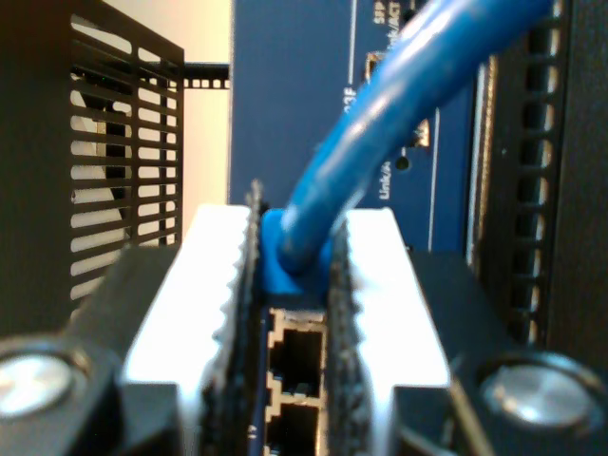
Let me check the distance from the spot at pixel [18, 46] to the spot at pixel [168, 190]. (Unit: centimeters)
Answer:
29.0 centimeters.
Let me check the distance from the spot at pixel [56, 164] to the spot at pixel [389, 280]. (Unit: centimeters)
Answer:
34.3 centimeters.
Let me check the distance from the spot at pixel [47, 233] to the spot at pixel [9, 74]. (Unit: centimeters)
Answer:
10.1 centimeters.
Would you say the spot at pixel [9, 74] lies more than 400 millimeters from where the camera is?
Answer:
No.
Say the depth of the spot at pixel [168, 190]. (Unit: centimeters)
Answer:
61.5 centimeters.
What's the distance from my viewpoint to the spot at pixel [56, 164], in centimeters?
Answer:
37.6 centimeters.
